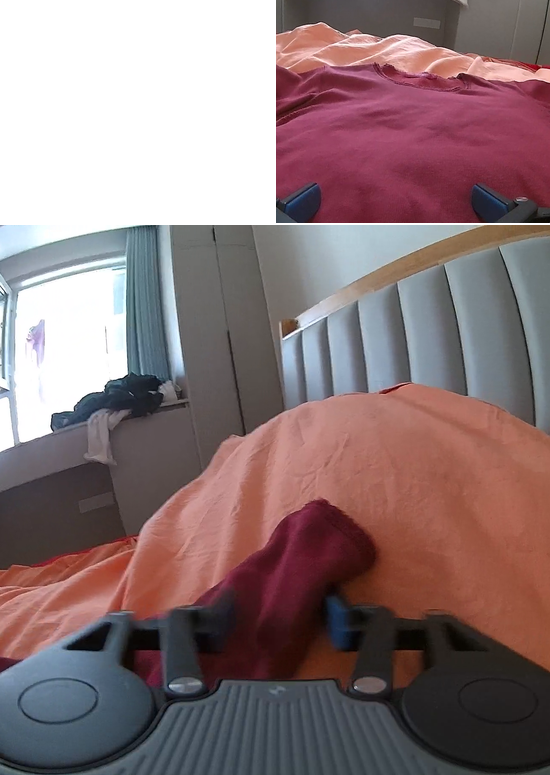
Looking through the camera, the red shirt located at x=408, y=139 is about 8.9 inches away.
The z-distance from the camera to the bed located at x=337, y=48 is 19.9 inches.
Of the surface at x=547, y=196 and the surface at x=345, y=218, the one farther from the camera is the surface at x=547, y=196.
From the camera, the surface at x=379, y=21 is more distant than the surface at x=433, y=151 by 75.7 inches.
